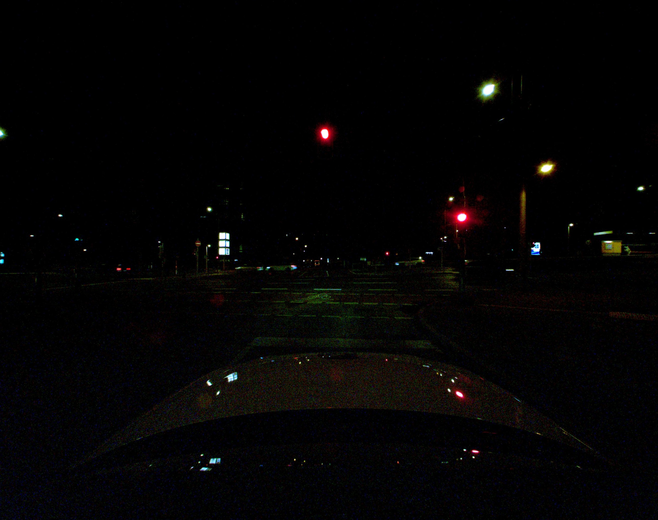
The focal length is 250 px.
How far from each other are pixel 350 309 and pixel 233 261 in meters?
52.4

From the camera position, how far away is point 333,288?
544 inches

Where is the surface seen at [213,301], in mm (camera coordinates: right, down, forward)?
(-4637, 1626, 9472)

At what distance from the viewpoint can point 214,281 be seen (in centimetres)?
2077

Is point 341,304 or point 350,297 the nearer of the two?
point 341,304

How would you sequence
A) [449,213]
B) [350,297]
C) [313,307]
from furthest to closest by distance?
[449,213] → [350,297] → [313,307]

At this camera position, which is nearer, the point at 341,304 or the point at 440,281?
the point at 341,304

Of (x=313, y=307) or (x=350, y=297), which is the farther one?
(x=350, y=297)

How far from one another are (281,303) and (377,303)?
3533 mm

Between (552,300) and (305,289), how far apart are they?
10.2m

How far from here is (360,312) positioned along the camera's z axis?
7.35 m

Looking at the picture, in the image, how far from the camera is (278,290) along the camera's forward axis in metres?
12.7

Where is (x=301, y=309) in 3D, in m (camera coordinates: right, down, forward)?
(-1.04, 1.60, 7.91)

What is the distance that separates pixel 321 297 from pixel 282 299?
65.2 inches

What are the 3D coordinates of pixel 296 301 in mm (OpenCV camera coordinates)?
(-1421, 1611, 9481)

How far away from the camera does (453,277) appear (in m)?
19.0

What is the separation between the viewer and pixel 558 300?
810 centimetres

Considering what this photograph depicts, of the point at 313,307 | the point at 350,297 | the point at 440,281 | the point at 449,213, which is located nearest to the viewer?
the point at 313,307

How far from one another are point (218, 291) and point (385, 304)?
8.59 m

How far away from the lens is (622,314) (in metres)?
5.89

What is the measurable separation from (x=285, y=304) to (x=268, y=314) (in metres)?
1.87

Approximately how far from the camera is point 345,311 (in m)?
7.65

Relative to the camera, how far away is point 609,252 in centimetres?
3180
